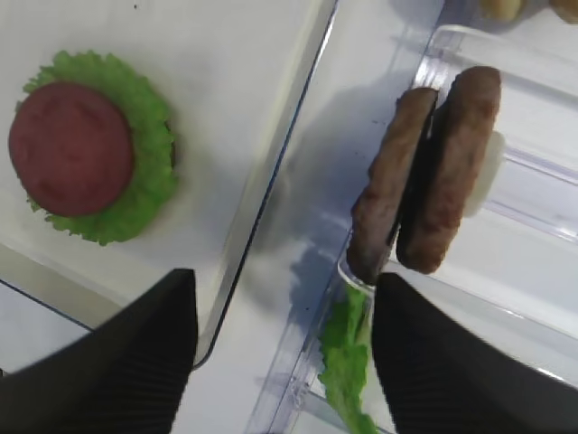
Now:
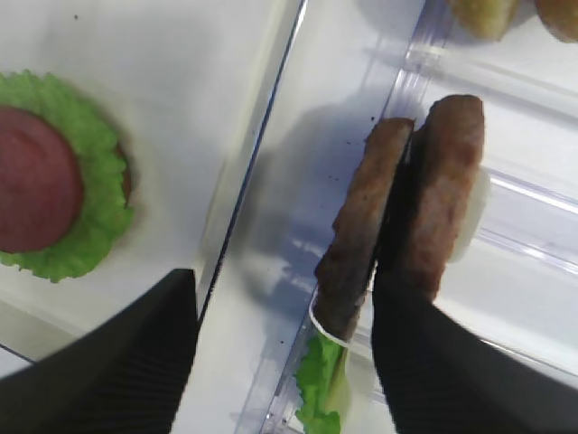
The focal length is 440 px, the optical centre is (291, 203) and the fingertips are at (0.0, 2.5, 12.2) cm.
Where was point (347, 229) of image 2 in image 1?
[381, 172]
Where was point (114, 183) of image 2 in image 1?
[163, 153]
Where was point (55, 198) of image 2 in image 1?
[109, 167]
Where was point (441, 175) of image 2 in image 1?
[463, 126]
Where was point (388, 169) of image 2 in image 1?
[417, 123]
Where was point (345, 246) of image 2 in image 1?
[379, 186]
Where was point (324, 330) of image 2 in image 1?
[353, 277]
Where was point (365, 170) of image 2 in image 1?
[397, 124]
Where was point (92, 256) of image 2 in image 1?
[138, 221]
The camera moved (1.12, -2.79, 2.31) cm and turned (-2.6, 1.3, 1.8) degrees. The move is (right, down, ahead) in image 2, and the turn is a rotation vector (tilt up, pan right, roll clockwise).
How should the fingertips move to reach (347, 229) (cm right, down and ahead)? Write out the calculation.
Match in image 1: (381, 172)
Lens distortion: small
Without the rotation = (381, 172) rotated by (2.6, -1.3, -1.8) degrees = (370, 149)
Shift in y = 149 - 229 = -80 px
Pixels from centre = 149 - 203 = -54 px
Depth = (focal length * move down - pixels from centre * move ahead) / shift = (440 * (-2.79) - (-54) * 2.31) / (-80) = (-1227.6 - (-124.74)) / (-80) = -1102.86 / (-80) = 13.8 cm
Right of the camera = (x - centre x) * depth / focal length = (347 - 291) * 13.8 / 440 = 1.8 cm
Down from the camera = (y - centre y) * depth / focal length = (229 - 203) * 13.8 / 440 = 0.8 cm
Offset = (right, down, depth) - fingertips = (1.8, 0.8, 13.8) - (0.0, 2.5, 12.2) = (1.8, -1.7, 1.6) cm
Is that point where the fingertips would close? no
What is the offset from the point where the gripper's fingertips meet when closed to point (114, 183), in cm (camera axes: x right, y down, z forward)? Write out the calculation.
Match in image 1: (163, 153)
Lens distortion: small
Without the rotation = (163, 153) rotated by (2.6, -1.3, -1.8) degrees = (149, 137)
Shift in y = 137 - 183 = -46 px
Pixels from centre = 137 - 203 = -66 px
Depth = (focal length * move down - pixels from centre * move ahead) / shift = (440 * (-2.79) - (-66) * 2.31) / (-46) = (-1227.6 - (-152.46)) / (-46) = -1075.14 / (-46) = 23.4 cm
Right of the camera = (x - centre x) * depth / focal length = (114 - 291) * 23.4 / 440 = -9.4 cm
Down from the camera = (y - centre y) * depth / focal length = (183 - 203) * 23.4 / 440 = -1.1 cm
Offset = (right, down, depth) - fingertips = (-9.4, -1.1, 23.4) - (0.0, 2.5, 12.2) = (-9.4, -3.6, 11.2) cm
Is that point where the fingertips would close? no
